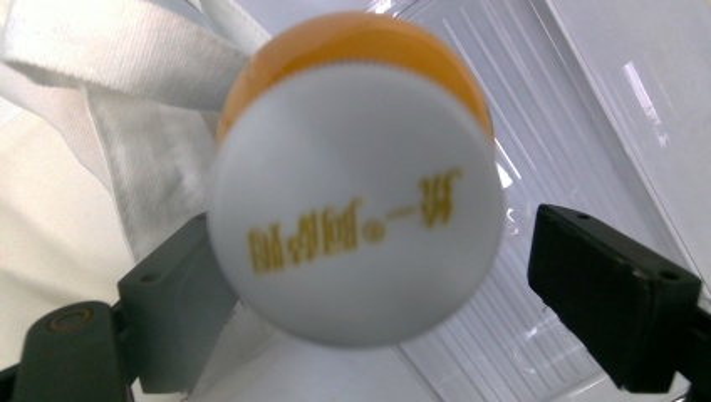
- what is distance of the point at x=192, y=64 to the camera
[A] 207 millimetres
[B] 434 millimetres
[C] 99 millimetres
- C
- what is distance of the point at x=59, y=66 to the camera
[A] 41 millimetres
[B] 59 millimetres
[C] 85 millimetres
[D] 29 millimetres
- C
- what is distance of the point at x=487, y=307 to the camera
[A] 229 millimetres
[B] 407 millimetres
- A
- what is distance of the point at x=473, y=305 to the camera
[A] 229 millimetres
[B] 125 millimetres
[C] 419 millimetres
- A
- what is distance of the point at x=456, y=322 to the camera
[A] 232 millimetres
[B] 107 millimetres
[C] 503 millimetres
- A
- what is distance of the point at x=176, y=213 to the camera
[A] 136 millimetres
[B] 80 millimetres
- A
